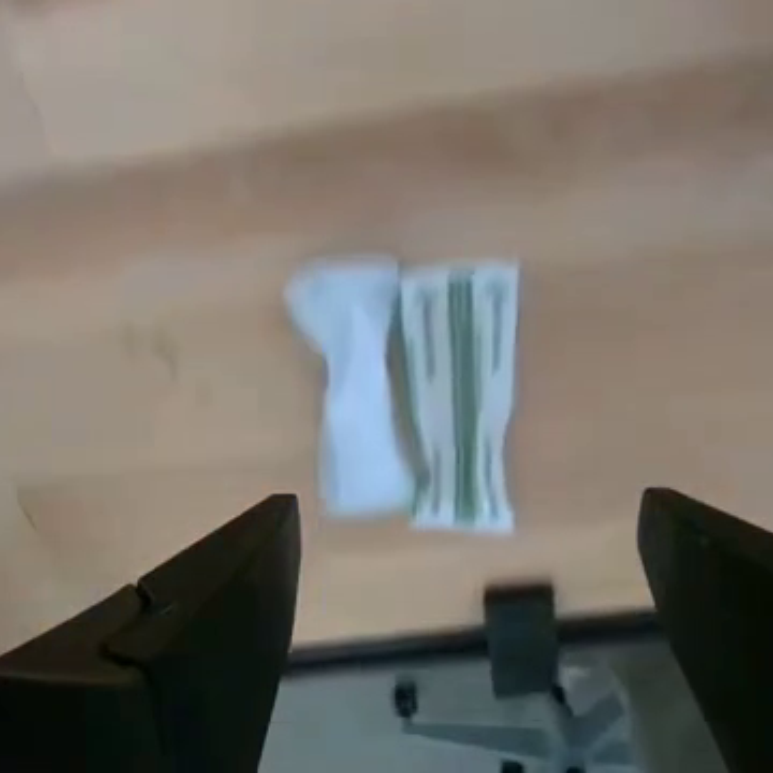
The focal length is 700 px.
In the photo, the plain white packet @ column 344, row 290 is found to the left of the gripper.
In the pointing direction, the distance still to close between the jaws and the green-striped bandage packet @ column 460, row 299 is 91 mm.
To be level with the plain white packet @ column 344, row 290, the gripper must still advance 89 mm.
